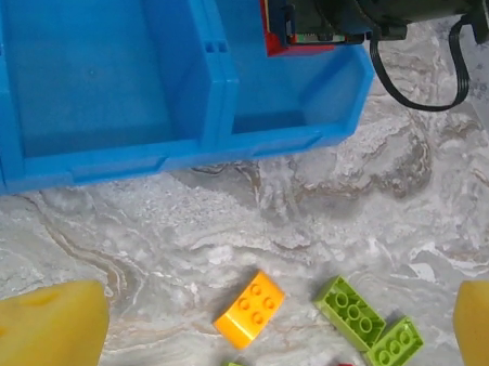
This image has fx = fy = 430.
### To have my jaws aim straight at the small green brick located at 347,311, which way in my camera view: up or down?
down

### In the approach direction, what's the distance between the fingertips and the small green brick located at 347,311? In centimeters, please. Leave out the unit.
21.7

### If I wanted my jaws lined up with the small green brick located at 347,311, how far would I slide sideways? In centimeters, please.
6.4 right

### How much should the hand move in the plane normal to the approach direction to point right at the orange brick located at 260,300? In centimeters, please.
1.5 left / 20.2 down

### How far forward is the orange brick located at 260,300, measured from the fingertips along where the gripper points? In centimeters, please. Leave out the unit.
19.8

